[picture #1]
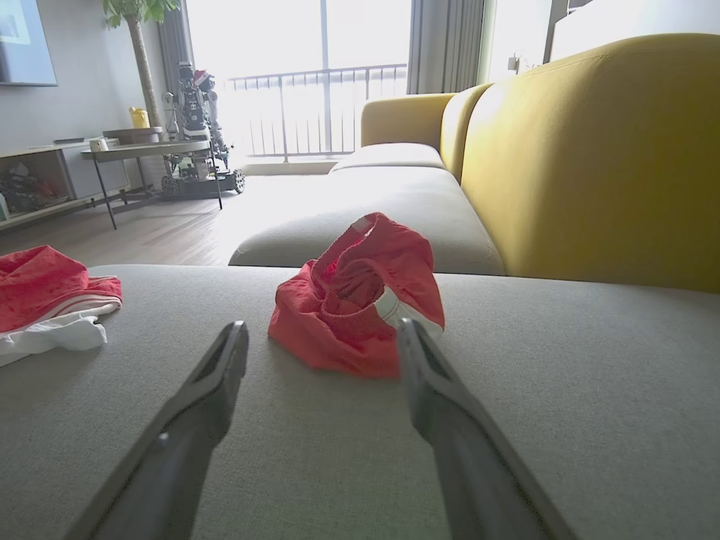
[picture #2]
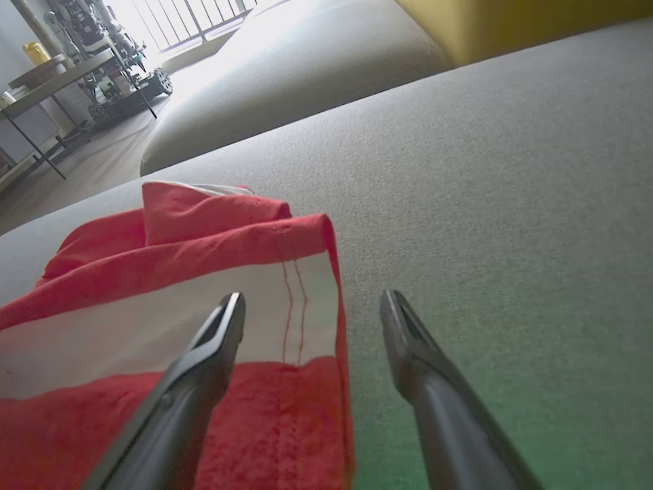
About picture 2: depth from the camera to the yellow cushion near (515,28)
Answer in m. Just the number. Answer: 0.394
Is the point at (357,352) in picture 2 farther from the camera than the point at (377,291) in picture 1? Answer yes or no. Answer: No.
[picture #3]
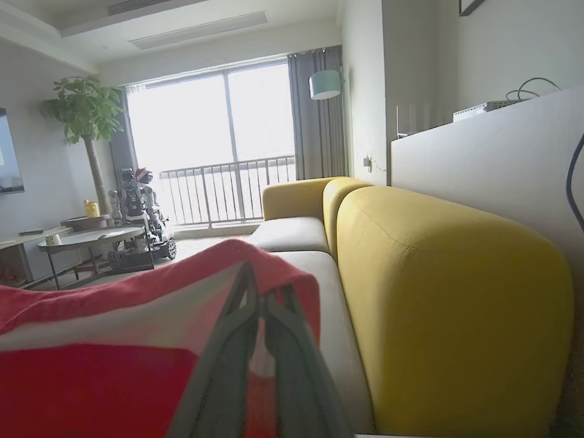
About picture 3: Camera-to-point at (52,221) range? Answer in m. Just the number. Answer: 2.624
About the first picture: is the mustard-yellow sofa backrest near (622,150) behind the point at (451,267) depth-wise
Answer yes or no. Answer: No.
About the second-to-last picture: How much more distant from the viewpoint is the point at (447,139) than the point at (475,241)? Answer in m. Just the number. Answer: 0.067
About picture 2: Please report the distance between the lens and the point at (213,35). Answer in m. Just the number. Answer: 2.985
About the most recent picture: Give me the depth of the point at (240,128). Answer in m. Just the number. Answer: 3.439
